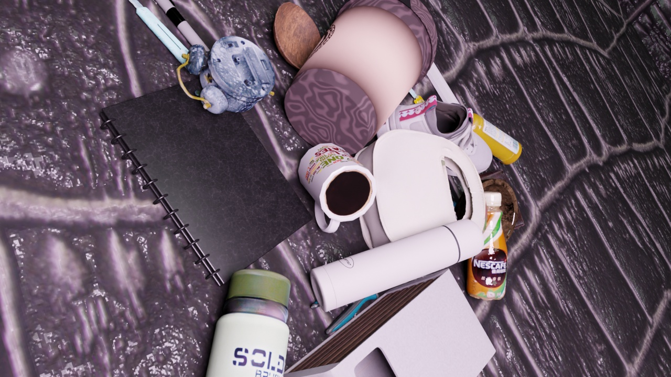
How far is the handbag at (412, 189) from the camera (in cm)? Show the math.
Edge pixels: (360, 218), (485, 218)
Real span ≈ 18.7 cm
Span in the image = 485 − 360 = 125 px
Focal length ≈ 480 px
Distance from the camera = focal length × real span ÷ span in the image = 480 × 18.7 ÷ 125 = 71.8 cm
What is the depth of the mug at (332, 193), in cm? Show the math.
Edge pixels: (322, 143), (353, 220)
Real span ≈ 10.8 cm
Span in the image = √((353 − 322)² + (220 − 143)²) = 83 px
Distance from the camera = focal length × real span ÷ span in the image = 480 × 10.8 ÷ 83 = 62.5 cm
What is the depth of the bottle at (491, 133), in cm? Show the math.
Edge pixels: (467, 113), (521, 152)
Real span ≈ 13.0 cm
Span in the image = √((521 − 467)² + (152 − 113)²) = 67 px
Distance from the camera = focal length × real span ÷ span in the image = 480 × 13.0 ÷ 67 = 93.1 cm
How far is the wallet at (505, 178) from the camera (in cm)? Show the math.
Edge pixels: (491, 171), (517, 229)
Real span ≈ 12.0 cm
Span in the image = √((517 − 491)² + (229 − 171)²) = 64 px
Distance from the camera = focal length × real span ÷ span in the image = 480 × 12.0 ÷ 64 = 90.0 cm
